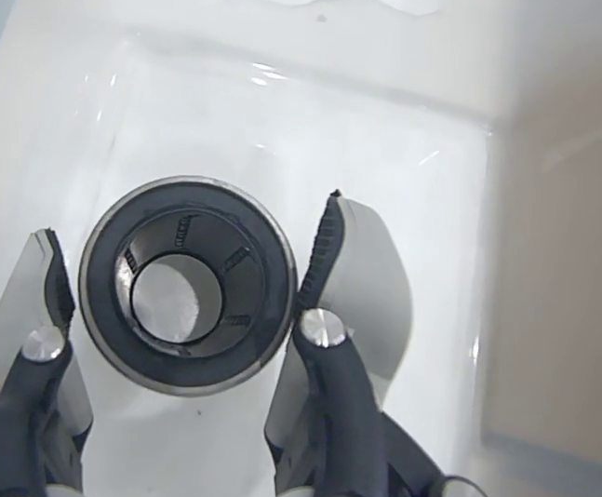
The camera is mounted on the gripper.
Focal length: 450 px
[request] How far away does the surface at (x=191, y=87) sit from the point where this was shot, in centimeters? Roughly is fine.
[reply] 18
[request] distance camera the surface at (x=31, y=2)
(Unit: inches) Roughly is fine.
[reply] 4
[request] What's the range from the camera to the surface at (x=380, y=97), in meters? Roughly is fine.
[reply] 0.21
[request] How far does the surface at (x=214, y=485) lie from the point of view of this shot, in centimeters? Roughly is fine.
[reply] 16
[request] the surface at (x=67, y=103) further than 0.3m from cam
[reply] no
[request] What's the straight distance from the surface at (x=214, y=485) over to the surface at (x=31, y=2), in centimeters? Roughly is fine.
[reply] 17
